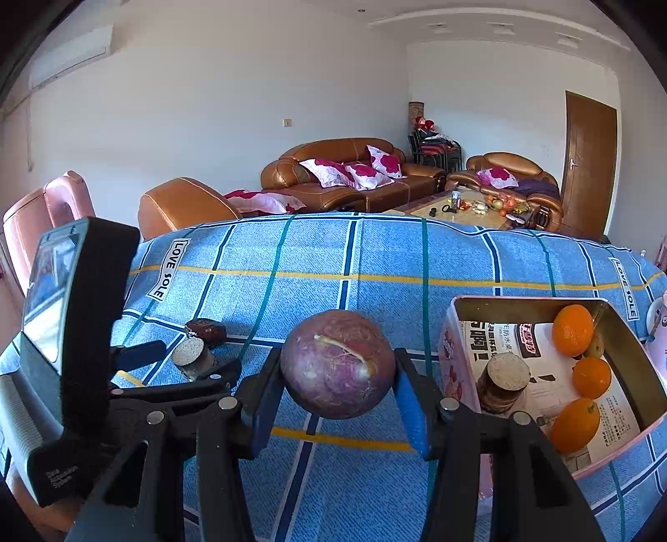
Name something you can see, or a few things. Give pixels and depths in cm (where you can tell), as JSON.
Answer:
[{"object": "tin", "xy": [521, 302], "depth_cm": 17.7}, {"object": "oranges", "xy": [572, 329]}, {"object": "purple passion fruit", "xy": [338, 369], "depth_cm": 8.5}, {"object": "blue cloth", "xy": [375, 259], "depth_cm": 25.6}]

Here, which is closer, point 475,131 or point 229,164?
point 229,164

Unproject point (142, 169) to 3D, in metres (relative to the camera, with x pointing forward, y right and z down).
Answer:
(1.456, -1.554, -0.945)

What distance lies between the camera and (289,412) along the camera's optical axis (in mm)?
160

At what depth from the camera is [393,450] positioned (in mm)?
132

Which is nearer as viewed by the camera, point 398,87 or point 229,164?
point 229,164

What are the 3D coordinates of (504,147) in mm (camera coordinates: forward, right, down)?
(2775, 2497, -2067)

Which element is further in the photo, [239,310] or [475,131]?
[475,131]

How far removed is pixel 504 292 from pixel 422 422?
21.2 centimetres

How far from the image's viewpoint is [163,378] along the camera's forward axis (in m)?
0.180

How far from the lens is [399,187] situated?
2335 millimetres

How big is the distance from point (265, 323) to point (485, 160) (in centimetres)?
379.5

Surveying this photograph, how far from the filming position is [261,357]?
203 mm

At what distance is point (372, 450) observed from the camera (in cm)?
13.3

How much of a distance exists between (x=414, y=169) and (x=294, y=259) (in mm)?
3215

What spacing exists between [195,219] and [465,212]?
1519 millimetres

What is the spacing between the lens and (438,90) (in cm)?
297.0

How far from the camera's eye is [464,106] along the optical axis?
285.7cm
